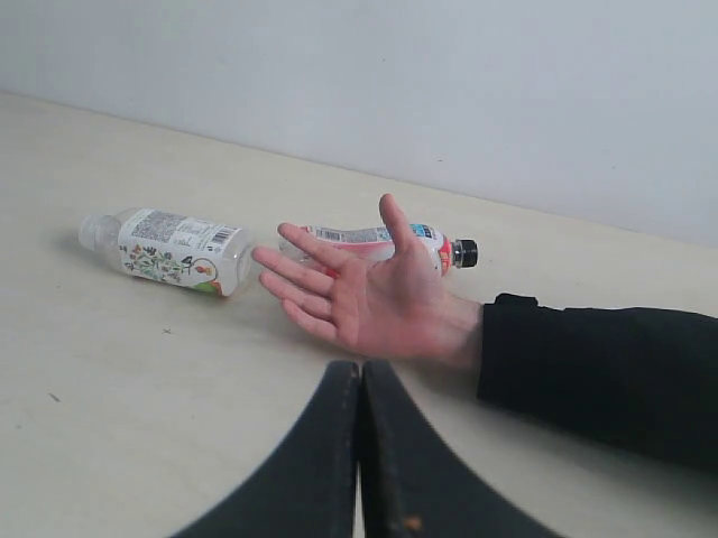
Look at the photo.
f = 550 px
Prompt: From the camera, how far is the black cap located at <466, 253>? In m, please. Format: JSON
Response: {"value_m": 0.588}

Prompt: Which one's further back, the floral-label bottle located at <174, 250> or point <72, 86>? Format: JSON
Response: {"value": "point <72, 86>"}

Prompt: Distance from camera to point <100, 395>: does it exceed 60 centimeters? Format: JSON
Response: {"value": false}

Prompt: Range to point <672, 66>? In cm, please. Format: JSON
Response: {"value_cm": 59.5}

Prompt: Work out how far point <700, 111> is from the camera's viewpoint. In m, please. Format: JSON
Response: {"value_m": 0.612}

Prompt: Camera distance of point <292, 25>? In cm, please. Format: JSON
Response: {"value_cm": 70.8}

